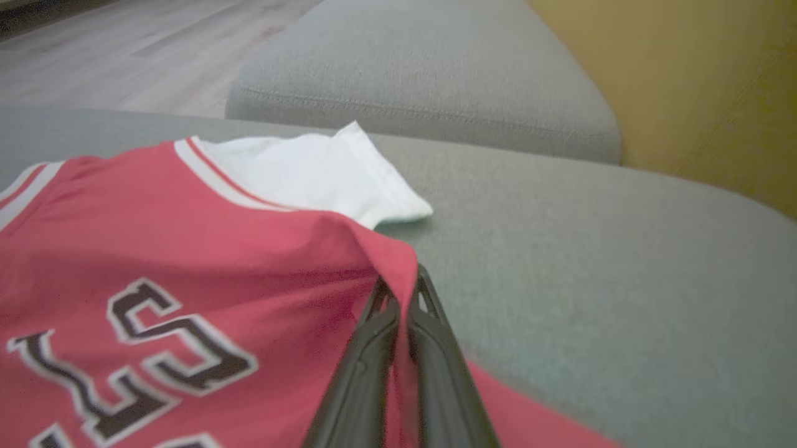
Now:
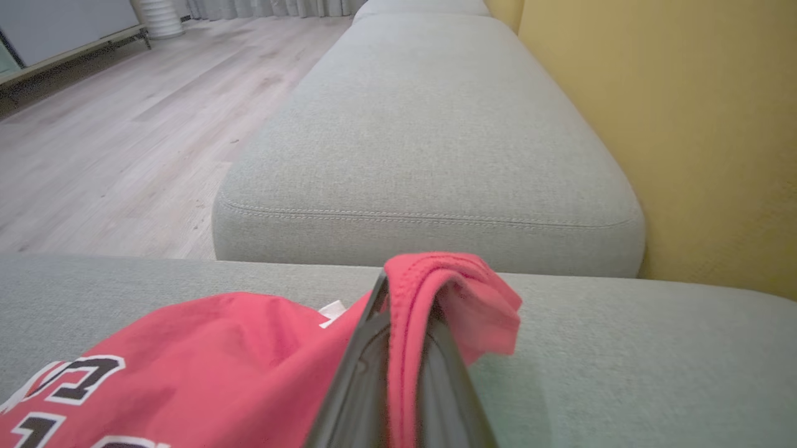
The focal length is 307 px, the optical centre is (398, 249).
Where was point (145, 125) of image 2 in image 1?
[144, 60]
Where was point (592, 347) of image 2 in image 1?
[562, 173]
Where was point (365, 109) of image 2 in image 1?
[376, 25]
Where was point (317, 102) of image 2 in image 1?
[331, 17]
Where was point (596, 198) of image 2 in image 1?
[580, 111]
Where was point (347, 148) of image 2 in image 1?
[358, 50]
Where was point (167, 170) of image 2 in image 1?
[166, 102]
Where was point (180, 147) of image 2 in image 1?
[181, 83]
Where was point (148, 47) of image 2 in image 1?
out of view
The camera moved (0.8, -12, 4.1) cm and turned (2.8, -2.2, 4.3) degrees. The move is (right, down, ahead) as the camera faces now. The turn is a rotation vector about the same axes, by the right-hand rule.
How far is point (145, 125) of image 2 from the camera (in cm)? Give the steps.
Same point in image 1: (144, 60)
Lens distortion: too large to triangulate
Depth ~ 126.3 cm
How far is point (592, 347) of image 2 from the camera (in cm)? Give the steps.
Same point in image 1: (562, 173)
Lens distortion: small
With the camera's turn undone = (562, 173) rotated by (-2.8, 2.2, -4.3) degrees = (570, 175)
Shift in y = 175 - 347 = -172 px
Pixels from centre = 175 - 249 = -74 px
Depth = (focal length * move down - pixels from centre * move ahead) / shift = (307 * (-12) - (-74) * 4.1) / (-172) = (-3684 - (-303.4)) / (-172) = -3380.6 / (-172) = 19.7 cm
